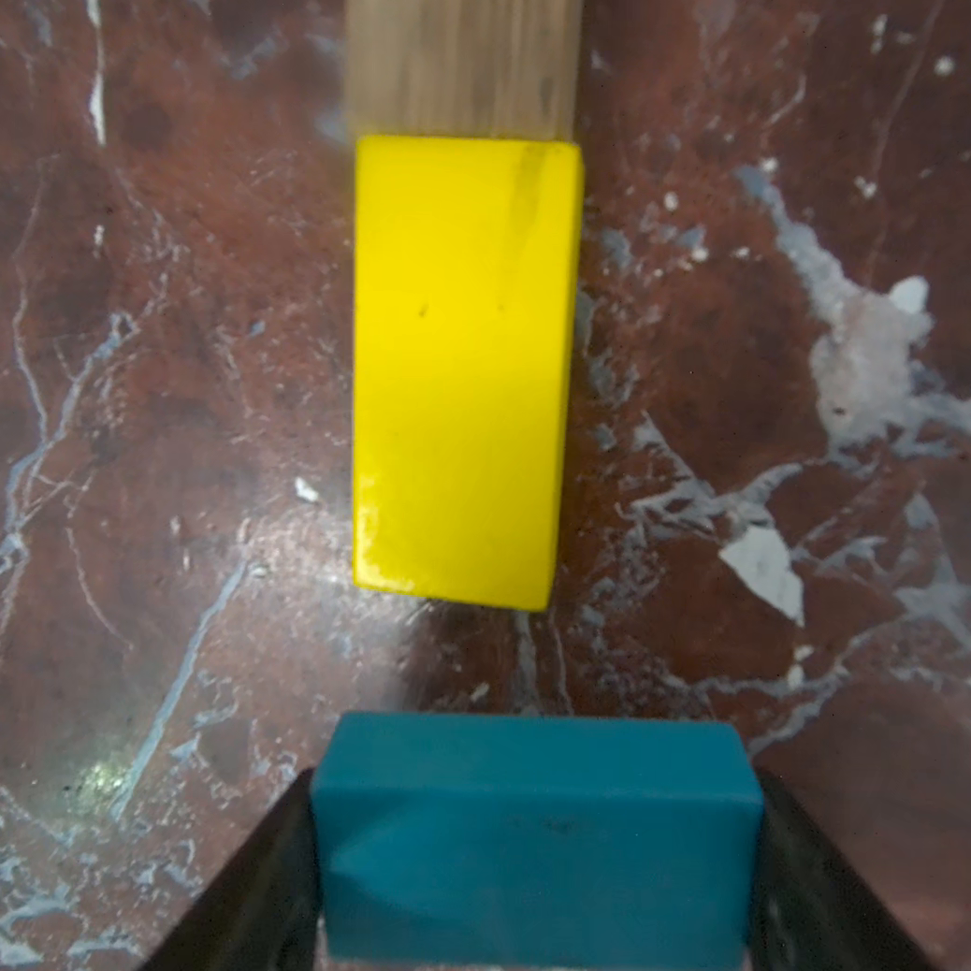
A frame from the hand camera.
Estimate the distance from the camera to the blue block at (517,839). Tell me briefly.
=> 8.4 cm from the camera.
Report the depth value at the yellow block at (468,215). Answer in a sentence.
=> The yellow block at (468,215) sits about 8.4 cm away.
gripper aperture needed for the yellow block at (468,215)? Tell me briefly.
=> Best guess: 3.0 cm.
